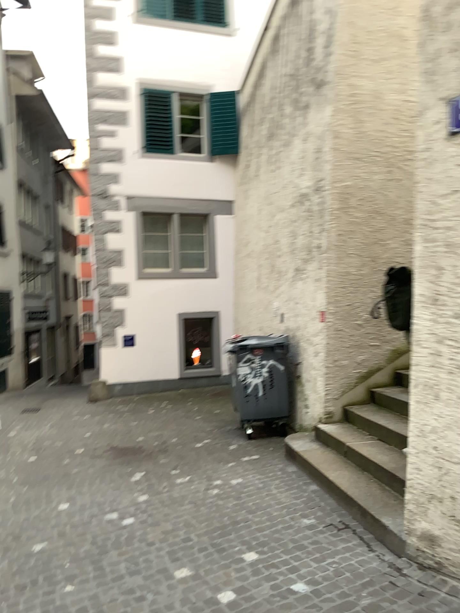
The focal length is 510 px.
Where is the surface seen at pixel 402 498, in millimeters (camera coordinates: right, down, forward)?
(1265, 1427, 3756)

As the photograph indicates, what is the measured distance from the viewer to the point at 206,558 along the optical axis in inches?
137

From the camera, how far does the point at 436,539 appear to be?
9.76 ft

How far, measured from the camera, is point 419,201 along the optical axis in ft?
10.3

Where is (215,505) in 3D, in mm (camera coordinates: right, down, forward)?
(-131, 1719, 4363)

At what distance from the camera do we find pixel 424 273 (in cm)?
312

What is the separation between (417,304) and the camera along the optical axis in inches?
124

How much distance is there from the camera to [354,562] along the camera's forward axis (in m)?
3.22

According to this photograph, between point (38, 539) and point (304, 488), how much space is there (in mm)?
2263

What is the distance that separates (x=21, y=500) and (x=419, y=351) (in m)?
4.00

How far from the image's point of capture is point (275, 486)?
4.68 metres

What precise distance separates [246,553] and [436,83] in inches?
129

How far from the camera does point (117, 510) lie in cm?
447

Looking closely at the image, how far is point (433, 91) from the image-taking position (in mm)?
3113

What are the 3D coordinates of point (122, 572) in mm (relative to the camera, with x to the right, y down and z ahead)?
(-730, 1796, 3416)
